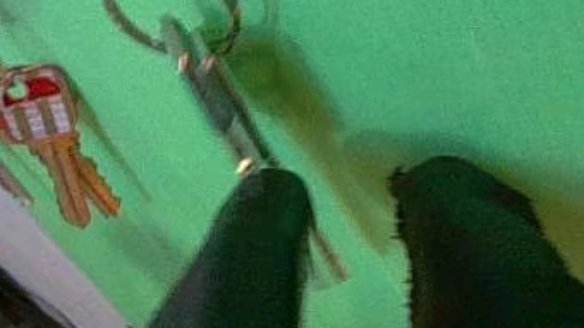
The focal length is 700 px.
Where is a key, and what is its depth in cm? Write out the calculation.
Position in the image: (30, 105)
Opposite edges: (14, 69), (81, 225)
Size in the image = √((81 − 14)² + (225 − 69)²) = 170 px
Real size ≈ 4.8 cm
Distance from the camera = focal length × real size ÷ size in the image = 700 × 4.8 ÷ 170 = 19.8 cm
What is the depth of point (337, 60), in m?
0.101
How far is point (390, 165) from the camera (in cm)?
11.1
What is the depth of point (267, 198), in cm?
9.4
